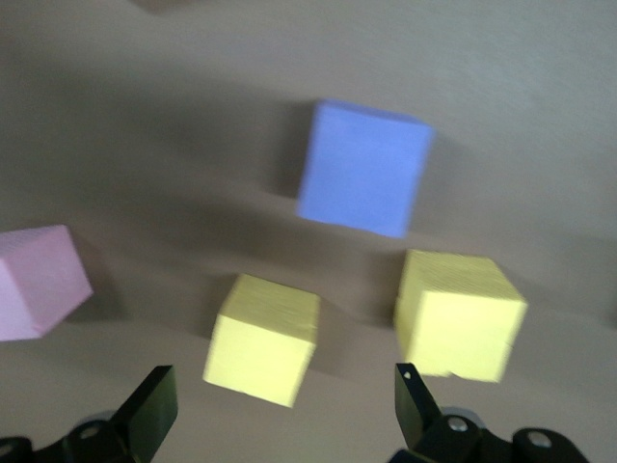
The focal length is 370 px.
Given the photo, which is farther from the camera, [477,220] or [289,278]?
[289,278]

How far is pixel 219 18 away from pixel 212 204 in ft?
0.393

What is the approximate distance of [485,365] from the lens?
0.775ft

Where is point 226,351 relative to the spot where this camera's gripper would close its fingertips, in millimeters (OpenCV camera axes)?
(-46, 20, 87)

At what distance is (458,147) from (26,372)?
0.428m

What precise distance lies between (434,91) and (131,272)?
0.261m

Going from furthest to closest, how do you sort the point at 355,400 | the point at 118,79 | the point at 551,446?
the point at 355,400
the point at 118,79
the point at 551,446

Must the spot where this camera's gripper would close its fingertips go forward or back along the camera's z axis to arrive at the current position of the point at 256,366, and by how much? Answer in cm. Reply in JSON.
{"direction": "forward", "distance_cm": 9.0}

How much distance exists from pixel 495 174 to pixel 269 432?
29.7 centimetres

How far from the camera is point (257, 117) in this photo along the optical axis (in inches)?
9.66

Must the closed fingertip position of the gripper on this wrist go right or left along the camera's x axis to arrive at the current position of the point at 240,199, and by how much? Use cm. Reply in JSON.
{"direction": "left", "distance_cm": 4.0}

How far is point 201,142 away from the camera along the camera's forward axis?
0.255m

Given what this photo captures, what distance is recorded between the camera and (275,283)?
29.1 centimetres

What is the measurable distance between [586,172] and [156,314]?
1.096 feet

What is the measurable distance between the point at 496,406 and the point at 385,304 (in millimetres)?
137

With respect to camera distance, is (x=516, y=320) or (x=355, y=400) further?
(x=355, y=400)

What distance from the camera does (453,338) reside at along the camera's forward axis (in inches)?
9.11

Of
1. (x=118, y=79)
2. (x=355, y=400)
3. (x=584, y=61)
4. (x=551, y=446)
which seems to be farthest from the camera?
(x=355, y=400)

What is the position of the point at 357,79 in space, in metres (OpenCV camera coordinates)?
(0.029, -0.095, 0.231)

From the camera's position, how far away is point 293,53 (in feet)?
0.751

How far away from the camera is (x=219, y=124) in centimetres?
25.0

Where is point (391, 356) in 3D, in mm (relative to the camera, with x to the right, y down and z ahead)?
(66, 101, 304)

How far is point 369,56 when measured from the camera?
8.88 inches

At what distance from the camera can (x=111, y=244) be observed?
0.960 ft

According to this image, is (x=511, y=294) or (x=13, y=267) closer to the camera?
(x=511, y=294)

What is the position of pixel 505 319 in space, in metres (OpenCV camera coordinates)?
(0.117, 0.052, 0.223)

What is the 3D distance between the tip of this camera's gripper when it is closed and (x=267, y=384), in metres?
0.107
